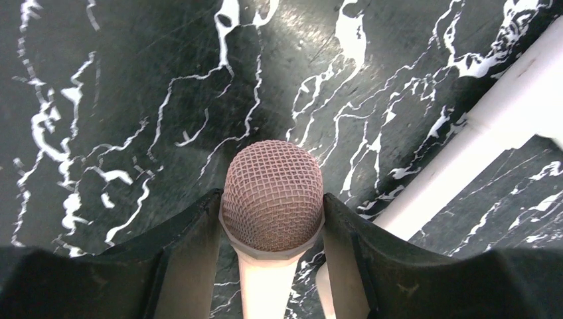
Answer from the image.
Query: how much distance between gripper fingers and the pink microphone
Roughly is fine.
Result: approx 3 centimeters
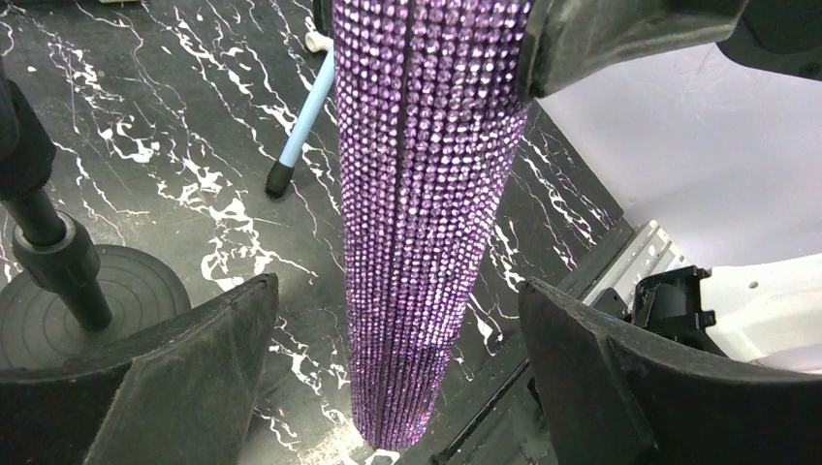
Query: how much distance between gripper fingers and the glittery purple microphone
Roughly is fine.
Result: approx 9 centimeters
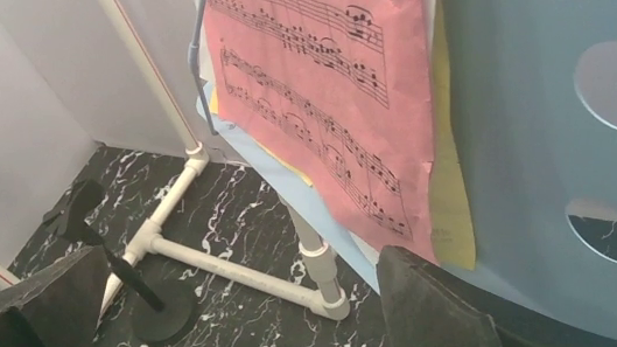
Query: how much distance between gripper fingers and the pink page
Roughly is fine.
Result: approx 8 centimeters
